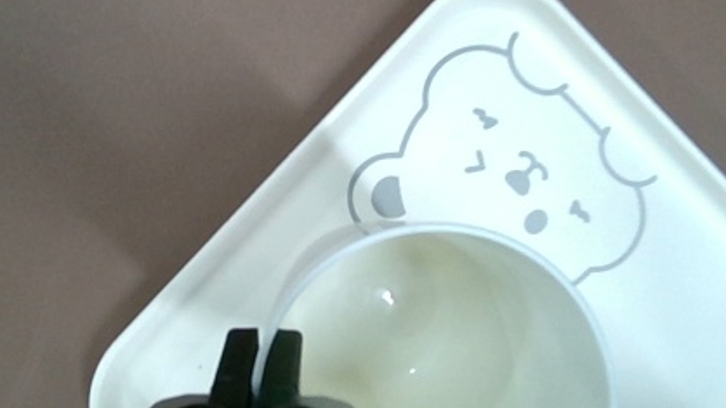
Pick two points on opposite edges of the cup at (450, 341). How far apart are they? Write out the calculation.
Actual size ≈ 7.5 cm
Edge pixels: (285, 289), (613, 393)
Apparent size = sqrt((613 - 285)^2 + (393 - 289)^2) = 344 px
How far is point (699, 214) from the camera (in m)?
0.25
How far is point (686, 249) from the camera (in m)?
0.25
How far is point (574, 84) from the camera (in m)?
0.24
